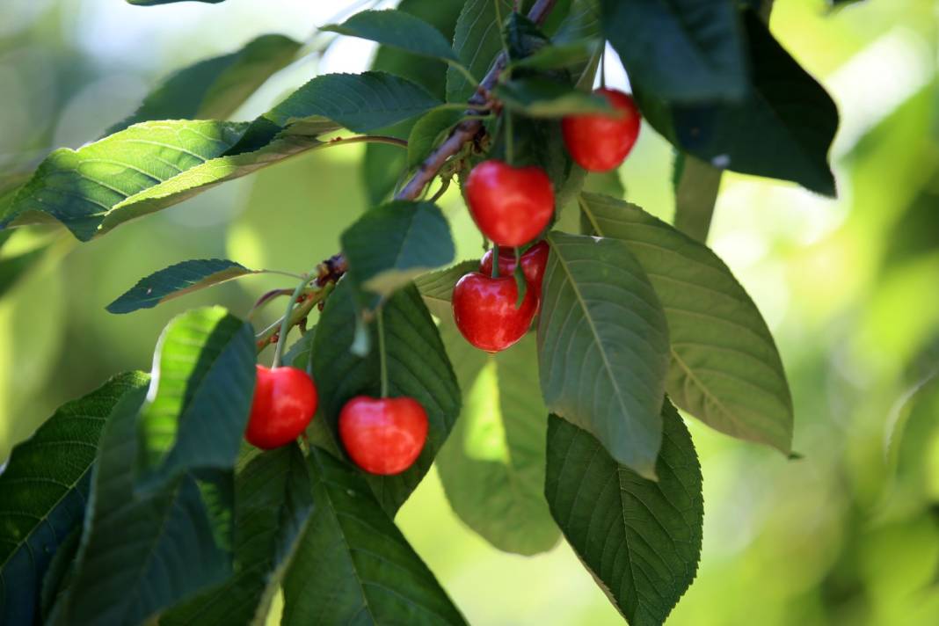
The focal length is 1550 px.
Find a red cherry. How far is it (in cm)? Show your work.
Position in the image: (383, 433)
Endpoints: (339, 427), (426, 439)
Span in the image = sqrt((426 - 339)^2 + (439 - 427)^2) = 88 px
Actual span ≈ 2.1 cm
Depth = focal length * actual span / span in the image = 1550 * 2.1 / 88 = 37.0 cm
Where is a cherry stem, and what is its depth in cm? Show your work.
Position in the image: (382, 353)
Endpoints: (380, 308), (384, 397)
Span in the image = sqrt((384 - 380)^2 + (397 - 308)^2) = 89 px
Actual span ≈ 2.2 cm
Depth = focal length * actual span / span in the image = 1550 * 2.2 / 89 = 38.3 cm
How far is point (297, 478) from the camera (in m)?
0.38
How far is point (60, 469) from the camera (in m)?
0.41
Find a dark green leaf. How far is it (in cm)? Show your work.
Position in the image: (706, 329)
Endpoints: (601, 195), (787, 453)
Span in the image = sqrt((787 - 601)^2 + (453 - 195)^2) = 318 px
Actual span ≈ 8.6 cm
Depth = focal length * actual span / span in the image = 1550 * 8.6 / 318 = 41.9 cm
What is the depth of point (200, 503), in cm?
35.9
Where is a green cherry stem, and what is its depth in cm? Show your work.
Position in the image: (289, 318)
Endpoints: (272, 367), (314, 269)
Span in the image = sqrt((314 - 272)^2 + (367 - 269)^2) = 107 px
Actual span ≈ 2.7 cm
Depth = focal length * actual span / span in the image = 1550 * 2.7 / 107 = 39.1 cm
